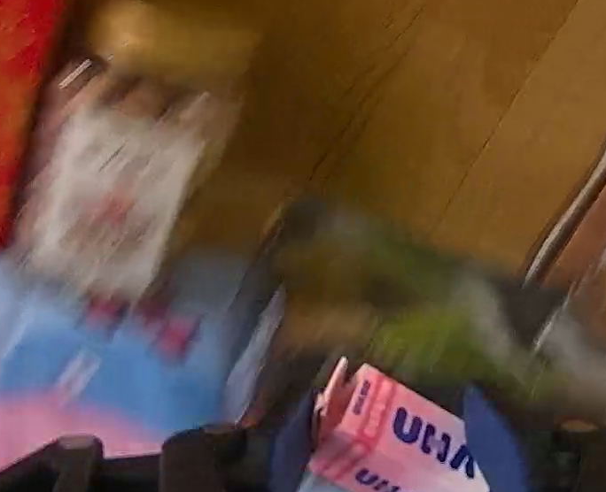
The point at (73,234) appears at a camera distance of 30.9 cm.
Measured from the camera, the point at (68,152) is 28.7 cm away.
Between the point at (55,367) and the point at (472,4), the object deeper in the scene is the point at (472,4).
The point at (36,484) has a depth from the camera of 8.7 cm.
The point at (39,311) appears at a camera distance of 31.4 cm.
